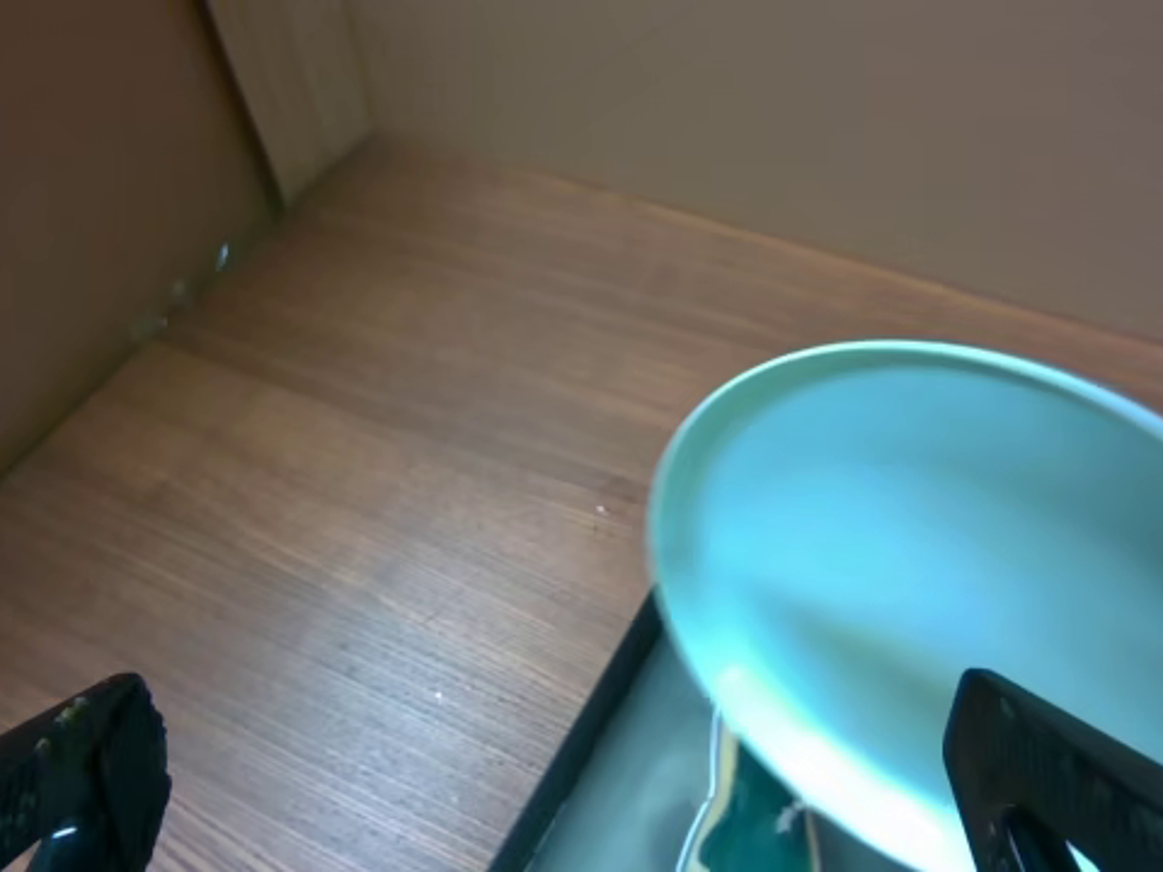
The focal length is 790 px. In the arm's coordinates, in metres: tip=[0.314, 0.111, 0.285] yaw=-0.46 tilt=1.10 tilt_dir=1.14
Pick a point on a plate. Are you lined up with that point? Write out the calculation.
Plate: at (934, 512)
Spot straight below the gripper: below the picture
Gap right in the picture ≈ 0.105 m
Gap up in the picture ≈ 0.089 m
Picture right, in the arm's axes = (cos(yaw), sin(yaw)) = (cos(-0.46), sin(-0.46)) = (0.896, -0.444)
Picture up, in the arm's axes = (-sin(yaw), cos(yaw)) = (0.444, 0.896)
Move = gap right × picture right + gap up × picture up = 0.105 × (0.896, -0.444) + 0.089 × (0.444, 0.896) = (0.134, 0.033) m
Goal = tip + move = (0.314, 0.111) + (0.134, 0.033) = (0.448, 0.144) m
Length of the move = √(0.134² + 0.033²) = 0.138 m
Lined up (within 0.02 m)? 0.138 ≥ 0.02, so no
